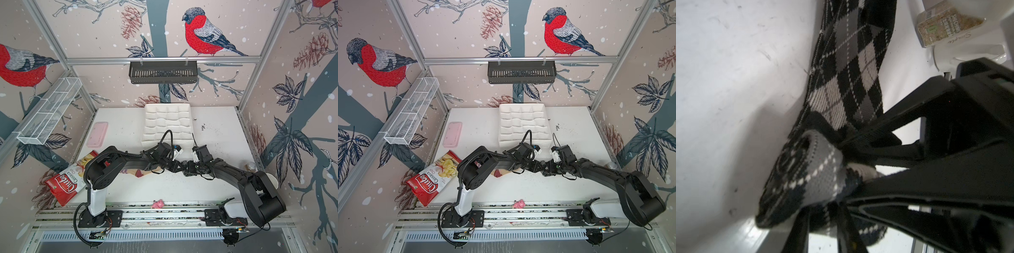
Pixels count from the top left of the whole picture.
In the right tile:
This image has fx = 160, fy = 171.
tool tip to the small roll located at <806, 177>	4cm
fingertips to the black-grey-white argyle sock located at <851, 62>	Right: 3cm, up: 7cm and forward: 8cm
